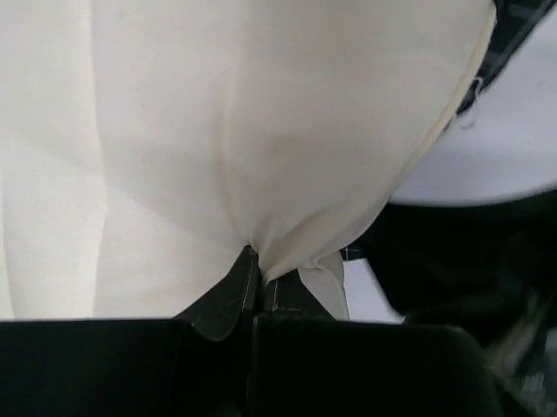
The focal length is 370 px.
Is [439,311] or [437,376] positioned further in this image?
[439,311]

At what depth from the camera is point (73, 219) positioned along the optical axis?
0.772ft

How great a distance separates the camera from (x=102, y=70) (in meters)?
0.20

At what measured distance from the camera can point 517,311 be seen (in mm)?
141

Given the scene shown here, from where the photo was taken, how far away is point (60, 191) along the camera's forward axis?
0.23 m

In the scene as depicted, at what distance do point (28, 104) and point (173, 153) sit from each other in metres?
0.10

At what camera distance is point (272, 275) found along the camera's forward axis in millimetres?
109

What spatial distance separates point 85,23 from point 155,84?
5.0 cm

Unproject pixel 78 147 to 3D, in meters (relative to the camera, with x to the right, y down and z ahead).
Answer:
(-0.121, -0.037, 0.221)

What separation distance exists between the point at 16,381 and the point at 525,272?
165 millimetres

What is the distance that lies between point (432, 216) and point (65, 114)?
0.21 m

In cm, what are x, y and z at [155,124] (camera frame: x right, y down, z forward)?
(-6.8, -4.7, 20.6)

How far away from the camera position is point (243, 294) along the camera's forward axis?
9.3 centimetres

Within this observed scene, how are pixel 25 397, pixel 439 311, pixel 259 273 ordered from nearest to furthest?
pixel 25 397
pixel 259 273
pixel 439 311

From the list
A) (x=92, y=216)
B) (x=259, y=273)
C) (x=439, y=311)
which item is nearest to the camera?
(x=259, y=273)

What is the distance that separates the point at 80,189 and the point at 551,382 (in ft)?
0.85

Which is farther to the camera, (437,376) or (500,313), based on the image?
(500,313)

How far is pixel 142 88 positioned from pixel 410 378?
8.24 inches

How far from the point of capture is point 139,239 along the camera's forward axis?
0.23m

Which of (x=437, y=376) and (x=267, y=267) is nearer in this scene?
(x=437, y=376)

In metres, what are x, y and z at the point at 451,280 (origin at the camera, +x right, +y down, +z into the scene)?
(0.079, 0.033, 0.166)

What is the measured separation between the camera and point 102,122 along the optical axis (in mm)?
213

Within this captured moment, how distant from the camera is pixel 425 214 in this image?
18.3 cm
